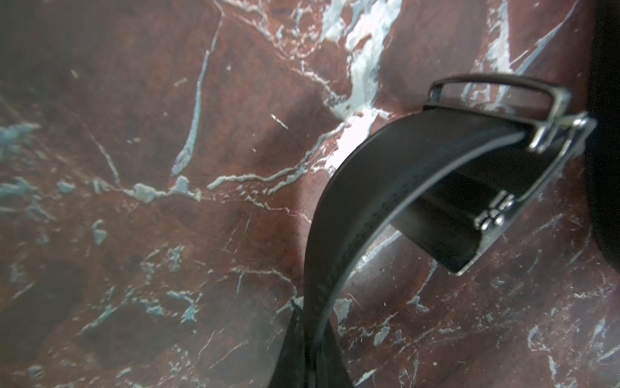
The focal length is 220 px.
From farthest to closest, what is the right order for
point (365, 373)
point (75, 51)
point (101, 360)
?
point (365, 373), point (101, 360), point (75, 51)

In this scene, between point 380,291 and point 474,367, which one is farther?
point 474,367

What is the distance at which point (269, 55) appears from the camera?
8.6cm

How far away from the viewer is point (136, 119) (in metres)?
0.083

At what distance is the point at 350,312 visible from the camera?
0.389 ft

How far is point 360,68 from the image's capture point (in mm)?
93

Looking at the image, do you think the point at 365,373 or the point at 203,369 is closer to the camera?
the point at 203,369

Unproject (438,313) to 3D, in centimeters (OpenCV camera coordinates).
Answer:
(7.7, 6.7, 13.0)

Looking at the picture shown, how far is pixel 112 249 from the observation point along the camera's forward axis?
0.091 meters

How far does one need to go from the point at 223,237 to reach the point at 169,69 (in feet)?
0.215

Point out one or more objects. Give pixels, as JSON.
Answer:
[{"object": "buckled belt", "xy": [369, 188]}]

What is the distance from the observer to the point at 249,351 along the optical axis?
112 mm

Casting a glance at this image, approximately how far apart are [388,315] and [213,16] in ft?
0.510

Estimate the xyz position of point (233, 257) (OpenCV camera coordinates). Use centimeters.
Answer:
(-3.5, 2.8, 10.0)

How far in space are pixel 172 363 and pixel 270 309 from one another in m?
0.053

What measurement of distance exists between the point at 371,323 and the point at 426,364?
0.175ft

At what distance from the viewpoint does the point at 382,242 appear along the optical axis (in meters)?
0.113

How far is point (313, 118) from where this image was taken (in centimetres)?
9.4
